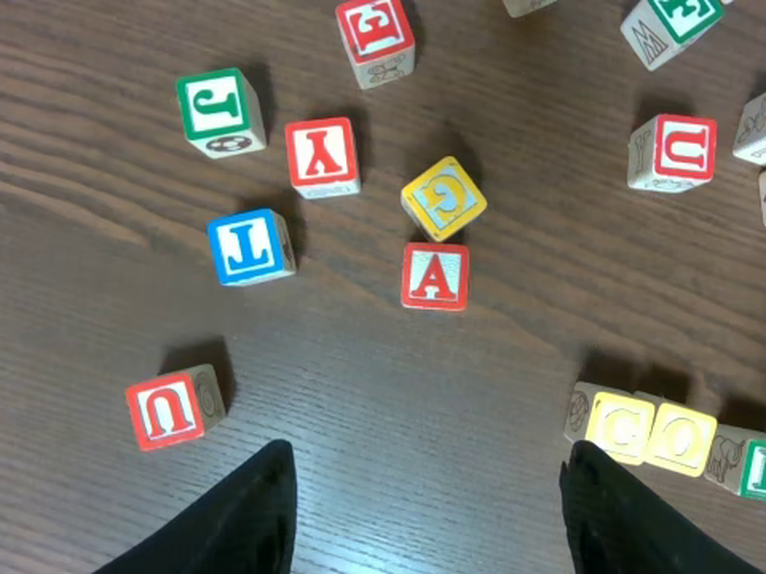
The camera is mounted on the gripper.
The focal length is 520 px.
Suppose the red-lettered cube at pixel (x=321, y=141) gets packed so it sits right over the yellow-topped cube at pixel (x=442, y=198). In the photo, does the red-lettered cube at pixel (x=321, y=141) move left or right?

right

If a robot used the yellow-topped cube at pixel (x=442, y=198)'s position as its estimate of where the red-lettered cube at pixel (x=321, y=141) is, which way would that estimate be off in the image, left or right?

right

